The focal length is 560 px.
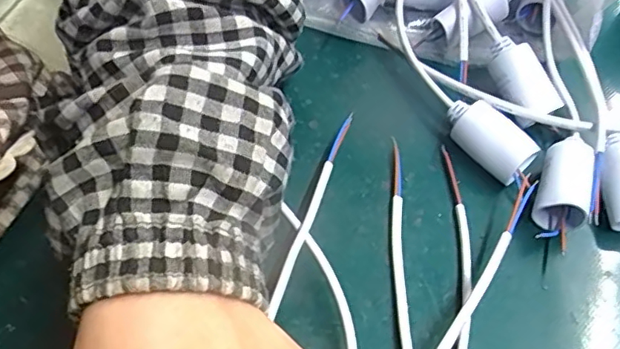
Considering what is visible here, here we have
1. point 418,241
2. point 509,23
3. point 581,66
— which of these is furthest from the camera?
point 509,23

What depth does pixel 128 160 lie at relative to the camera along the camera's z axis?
19.1 centimetres

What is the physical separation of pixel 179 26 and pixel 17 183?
147mm

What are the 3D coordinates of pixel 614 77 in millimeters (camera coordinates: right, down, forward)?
(204, -65, 359)

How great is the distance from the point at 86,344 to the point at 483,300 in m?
0.17

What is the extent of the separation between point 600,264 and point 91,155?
0.23 meters

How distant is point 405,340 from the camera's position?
24.4 centimetres

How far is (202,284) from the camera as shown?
0.18m

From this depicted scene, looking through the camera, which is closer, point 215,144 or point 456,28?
point 215,144

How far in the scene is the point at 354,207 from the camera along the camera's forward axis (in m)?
0.29

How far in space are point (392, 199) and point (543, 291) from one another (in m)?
0.09

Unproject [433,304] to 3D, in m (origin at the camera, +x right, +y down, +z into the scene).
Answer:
(0.059, 0.062, 0.258)

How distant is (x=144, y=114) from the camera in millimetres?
189

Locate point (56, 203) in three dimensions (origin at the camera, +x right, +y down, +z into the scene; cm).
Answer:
(-8.6, 1.1, 20.1)

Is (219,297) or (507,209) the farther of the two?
(507,209)

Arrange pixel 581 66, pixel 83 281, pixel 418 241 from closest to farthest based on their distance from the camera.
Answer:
pixel 83 281
pixel 418 241
pixel 581 66

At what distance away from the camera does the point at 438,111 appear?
1.124ft

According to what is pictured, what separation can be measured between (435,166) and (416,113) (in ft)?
0.16

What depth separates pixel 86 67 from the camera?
25.6 cm

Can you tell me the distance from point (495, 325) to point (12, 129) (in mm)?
257

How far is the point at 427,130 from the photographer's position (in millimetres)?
331

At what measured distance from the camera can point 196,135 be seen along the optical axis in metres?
0.20
